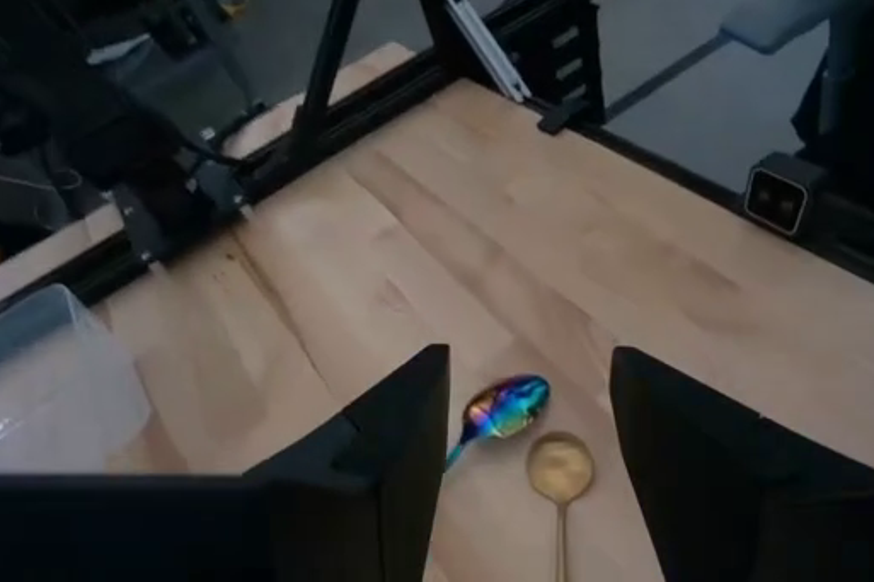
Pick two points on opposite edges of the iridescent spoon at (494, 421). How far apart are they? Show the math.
True span ≈ 3.6 cm
Opposite edges: (479, 392), (504, 439)
Span in the image = √((504 - 479)² + (439 - 392)²) = 53 px
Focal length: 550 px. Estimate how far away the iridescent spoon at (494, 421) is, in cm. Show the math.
Depth = focal length × true span / span in the image = 550 × 3.6 / 53 = 37.4 cm
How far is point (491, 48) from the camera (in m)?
0.626
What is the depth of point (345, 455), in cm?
6.3
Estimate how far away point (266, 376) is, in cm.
45.0
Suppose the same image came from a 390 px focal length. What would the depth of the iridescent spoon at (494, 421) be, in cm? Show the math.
Depth = focal length × true span / span in the image = 390 × 3.6 / 53 = 26.5 cm
